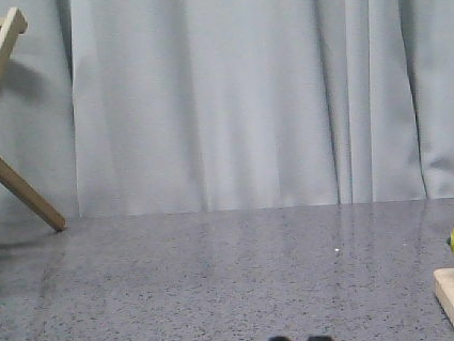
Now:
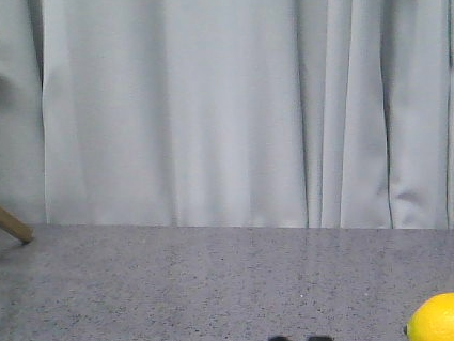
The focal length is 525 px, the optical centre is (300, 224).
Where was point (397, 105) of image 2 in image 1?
[422, 69]
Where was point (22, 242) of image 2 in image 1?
[56, 230]
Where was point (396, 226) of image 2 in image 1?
[432, 196]
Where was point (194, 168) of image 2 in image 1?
[222, 151]
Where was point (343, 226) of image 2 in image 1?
[376, 199]
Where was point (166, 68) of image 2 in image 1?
[189, 52]
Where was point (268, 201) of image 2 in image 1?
[297, 179]
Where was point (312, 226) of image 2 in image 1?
[344, 201]
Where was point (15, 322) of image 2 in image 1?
[47, 284]
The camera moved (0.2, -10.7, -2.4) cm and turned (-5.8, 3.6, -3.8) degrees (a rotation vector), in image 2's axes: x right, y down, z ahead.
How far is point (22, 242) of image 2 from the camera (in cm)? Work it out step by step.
Same point in image 1: (56, 230)
Lens distortion: small
Corrected for the turn = (56, 230) rotated by (5.8, -3.6, 3.8) degrees = (15, 158)
Parallax in y = 158 - 242 = -84 px
Pixels from centre = 158 - 224 = -66 px
Depth = (focal length * move down - pixels from centre * move ahead) / parallax = (525 * (-10.7) - (-66) * (-2.4)) / (-84) = (-5617.5 - 158.4) / (-84) = -5775.9 / (-84) = 68.8 cm
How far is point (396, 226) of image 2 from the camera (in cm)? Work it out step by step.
Same point in image 1: (432, 196)
Lens distortion: small
Corrected for the turn = (432, 196) rotated by (5.8, -3.6, 3.8) degrees = (402, 151)
Parallax in y = 151 - 226 = -75 px
Pixels from centre = 151 - 224 = -73 px
Depth = (focal length * move down - pixels from centre * move ahead) / parallax = (525 * (-10.7) - (-73) * (-2.4)) / (-75) = (-5617.5 - 175.2) / (-75) = -5792.7 / (-75) = 77.2 cm
